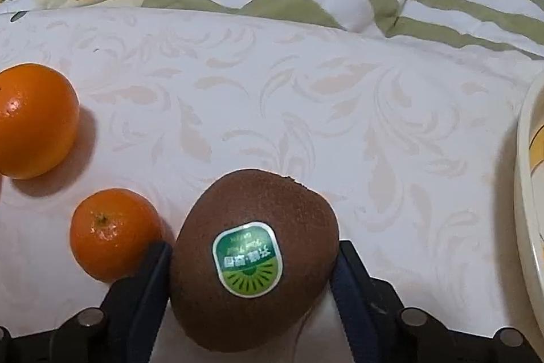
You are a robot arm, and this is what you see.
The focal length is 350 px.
Input: If someone at the camera is told to take the leftmost of the two, which do they pick, the mandarin at x=114, y=234 or the kiwi?
Output: The mandarin
Input: Moving from the mandarin at x=114, y=234 to the kiwi, does the horizontal pixel coordinate increase?
Output: Yes
